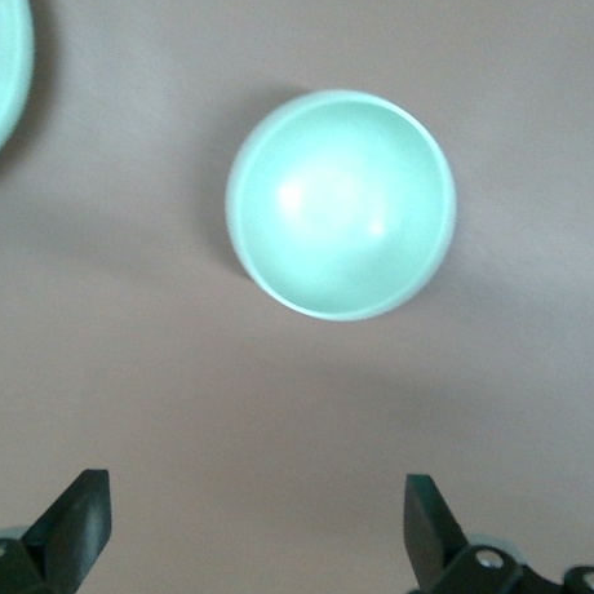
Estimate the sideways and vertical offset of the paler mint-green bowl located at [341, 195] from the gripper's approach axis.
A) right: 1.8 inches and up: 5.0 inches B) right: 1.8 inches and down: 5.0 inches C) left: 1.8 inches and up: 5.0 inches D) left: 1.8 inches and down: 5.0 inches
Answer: A)
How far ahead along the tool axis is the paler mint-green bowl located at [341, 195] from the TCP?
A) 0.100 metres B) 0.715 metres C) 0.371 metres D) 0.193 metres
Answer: D)
